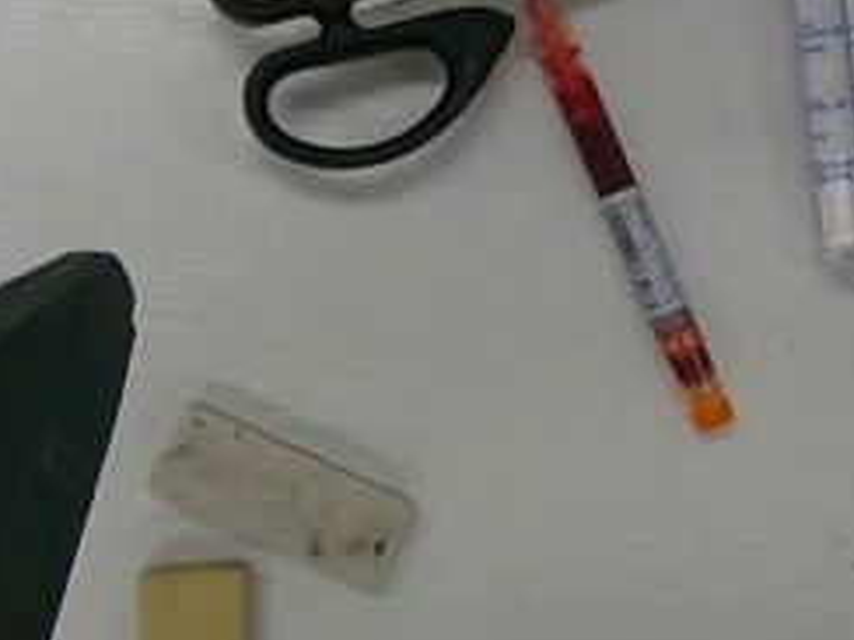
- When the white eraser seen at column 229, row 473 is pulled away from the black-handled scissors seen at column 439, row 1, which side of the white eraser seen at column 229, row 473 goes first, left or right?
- Left.
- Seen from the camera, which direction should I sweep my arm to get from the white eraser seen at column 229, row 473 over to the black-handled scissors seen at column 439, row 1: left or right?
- Right.
